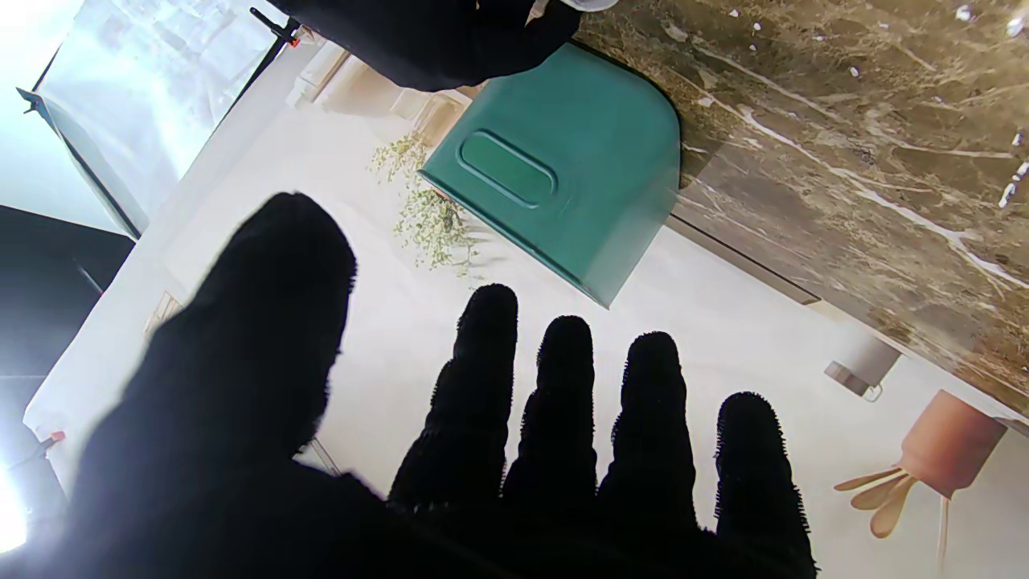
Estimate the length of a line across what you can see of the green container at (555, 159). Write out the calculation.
Actual size ≈ 14.4 cm
Opposite edges: (513, 241), (632, 73)
Size in pixels = √((632 − 513)² + (241 − 73)²) = 206 px
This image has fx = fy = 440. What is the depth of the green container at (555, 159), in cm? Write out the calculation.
Depth = focal length × actual size ÷ size in pixels = 440 × 14.4 ÷ 206 = 30.8 cm
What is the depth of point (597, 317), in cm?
65.3
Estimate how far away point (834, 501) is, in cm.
49.9
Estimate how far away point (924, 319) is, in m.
0.357
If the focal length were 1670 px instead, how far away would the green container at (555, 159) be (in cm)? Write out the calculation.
Depth = focal length × actual size ÷ size in pixels = 1670 × 14.4 ÷ 206 = 116.7 cm
